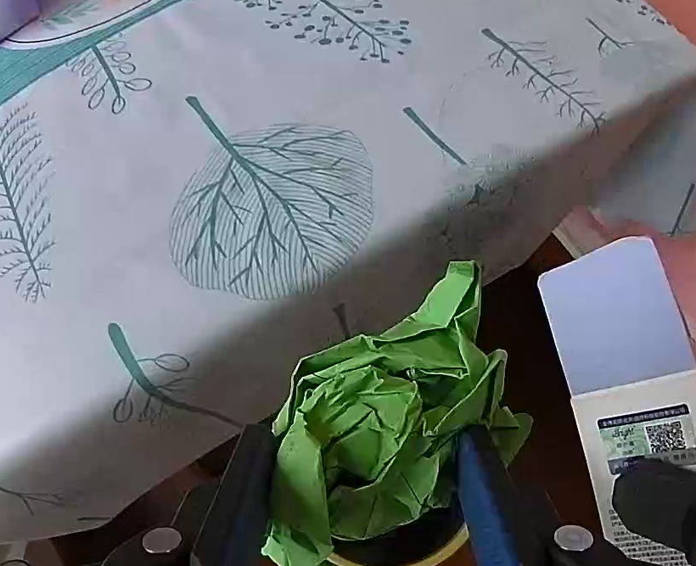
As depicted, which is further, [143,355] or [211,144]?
[211,144]

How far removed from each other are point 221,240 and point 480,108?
0.477 feet

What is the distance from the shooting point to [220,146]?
0.243m

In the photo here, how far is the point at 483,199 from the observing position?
0.787 feet

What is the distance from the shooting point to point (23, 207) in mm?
232

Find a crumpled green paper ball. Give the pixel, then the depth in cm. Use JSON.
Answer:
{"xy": [384, 437], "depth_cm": 9.6}

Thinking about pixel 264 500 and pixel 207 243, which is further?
pixel 207 243

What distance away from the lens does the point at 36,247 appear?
0.729 feet

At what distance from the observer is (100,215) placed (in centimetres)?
22.8

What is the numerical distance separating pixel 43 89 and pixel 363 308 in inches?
9.30

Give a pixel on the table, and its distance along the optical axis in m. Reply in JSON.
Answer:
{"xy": [19, 259], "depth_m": 0.220}

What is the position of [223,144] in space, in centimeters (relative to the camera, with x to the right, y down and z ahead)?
(-6.0, -6.7, 24.3)

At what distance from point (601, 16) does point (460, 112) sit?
155 millimetres

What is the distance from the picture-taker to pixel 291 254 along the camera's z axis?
0.713 ft

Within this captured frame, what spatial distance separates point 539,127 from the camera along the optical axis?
24.8 cm

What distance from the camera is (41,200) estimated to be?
0.765 ft

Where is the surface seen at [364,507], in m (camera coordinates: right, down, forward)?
(0.003, 0.043, 0.094)

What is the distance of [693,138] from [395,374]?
356 millimetres

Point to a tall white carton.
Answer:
(635, 378)

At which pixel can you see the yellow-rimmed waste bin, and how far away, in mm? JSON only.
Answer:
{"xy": [410, 560], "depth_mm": 551}
